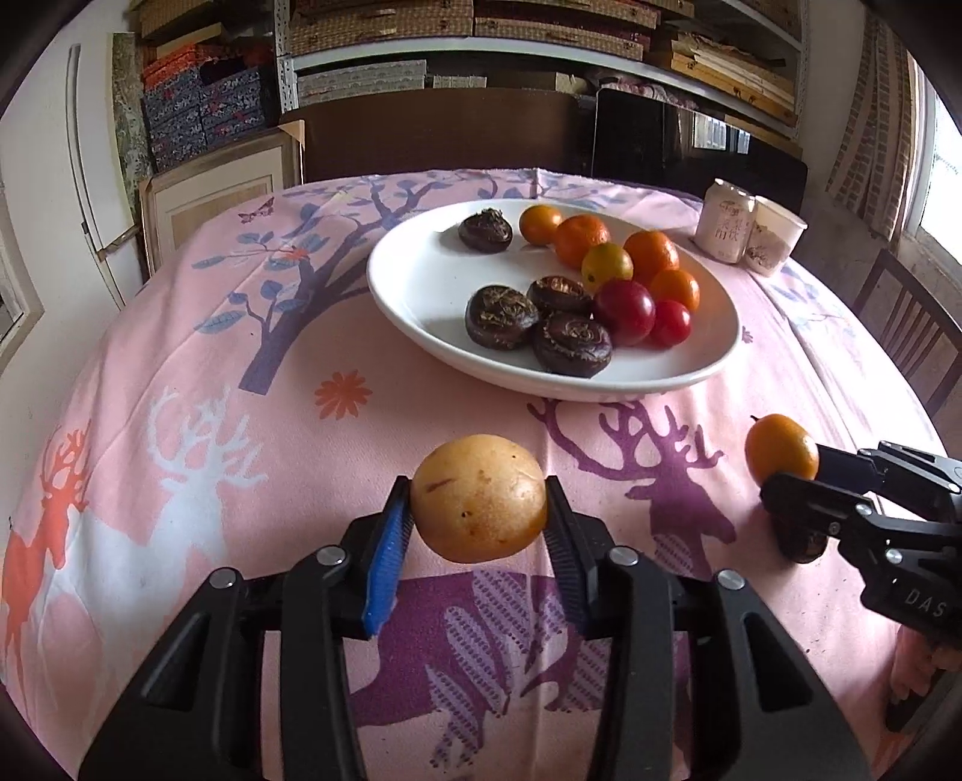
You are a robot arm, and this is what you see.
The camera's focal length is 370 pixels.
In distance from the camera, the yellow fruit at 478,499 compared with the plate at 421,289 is closer.
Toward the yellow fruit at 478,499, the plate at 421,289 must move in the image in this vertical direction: down.
